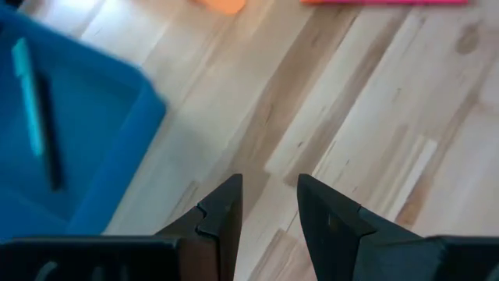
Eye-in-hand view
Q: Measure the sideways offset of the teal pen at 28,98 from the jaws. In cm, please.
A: Something like 26.2 cm to the left.
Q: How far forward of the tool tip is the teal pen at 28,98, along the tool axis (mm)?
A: 185 mm forward.
